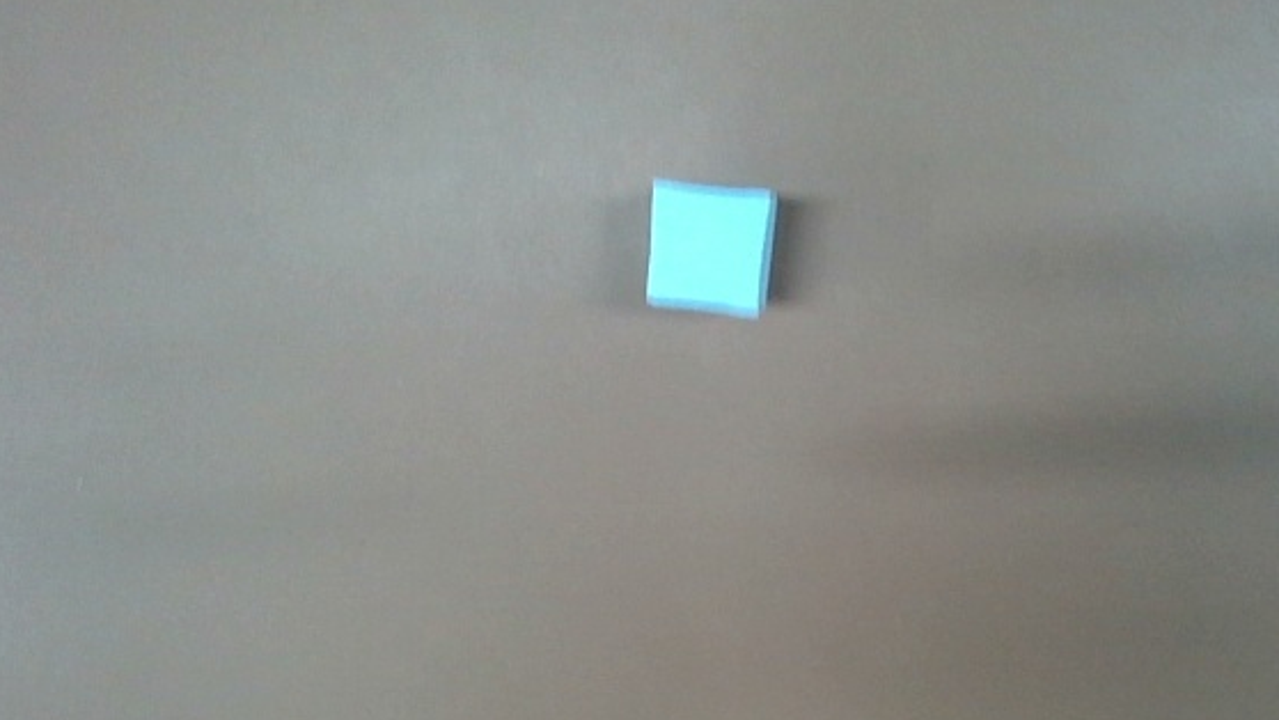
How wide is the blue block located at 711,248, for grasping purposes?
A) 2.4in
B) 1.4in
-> A
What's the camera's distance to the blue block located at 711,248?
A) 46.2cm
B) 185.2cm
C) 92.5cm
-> A
